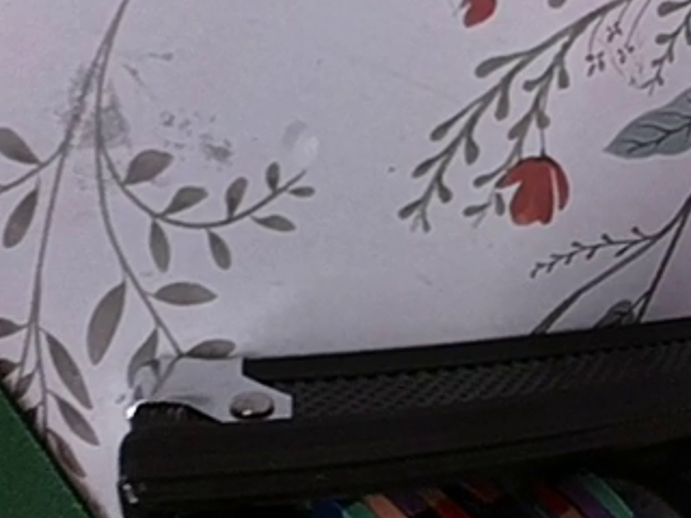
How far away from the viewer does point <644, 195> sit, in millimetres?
117 millimetres

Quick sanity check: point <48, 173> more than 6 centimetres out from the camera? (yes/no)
Yes

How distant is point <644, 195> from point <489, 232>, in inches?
1.1 inches

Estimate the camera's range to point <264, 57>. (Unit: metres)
0.097 metres

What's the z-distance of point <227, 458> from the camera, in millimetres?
80 millimetres

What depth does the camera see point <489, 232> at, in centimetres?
11.3 centimetres

